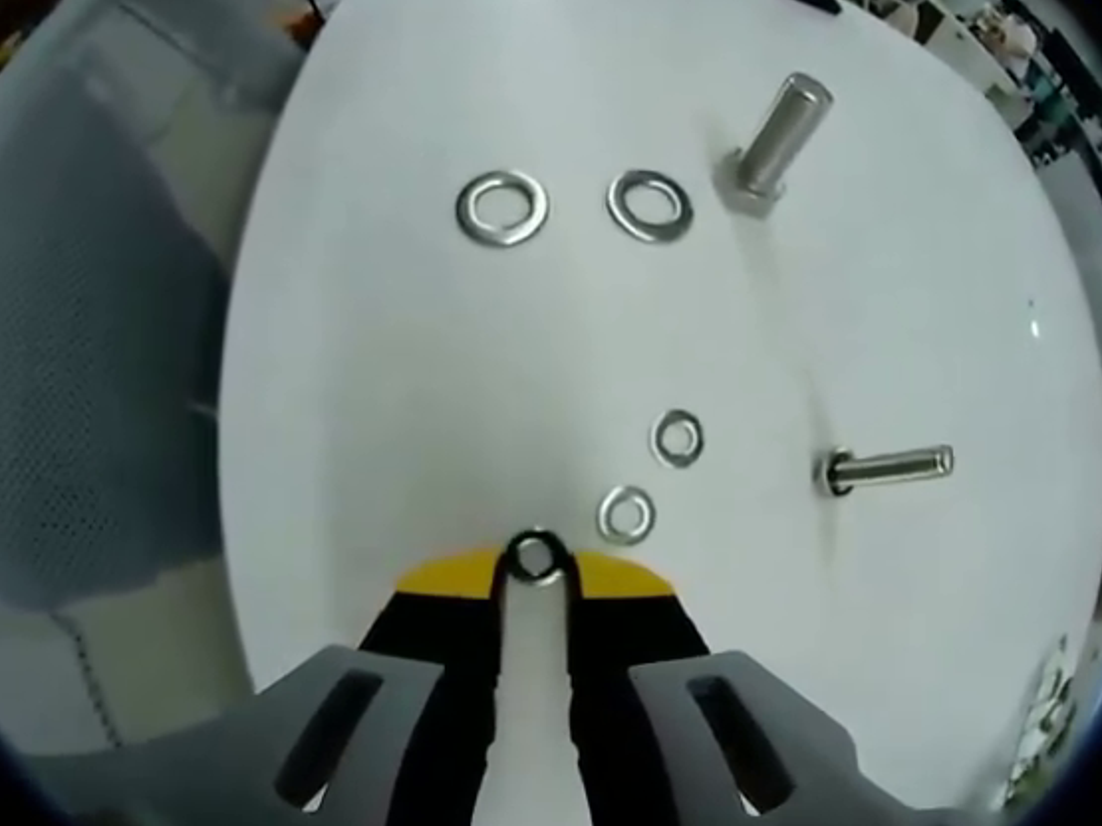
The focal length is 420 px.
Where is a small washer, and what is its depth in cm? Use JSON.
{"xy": [501, 237], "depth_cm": 14.9}
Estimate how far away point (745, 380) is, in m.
0.14
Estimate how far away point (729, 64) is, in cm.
18.5
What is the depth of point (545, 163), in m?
0.16
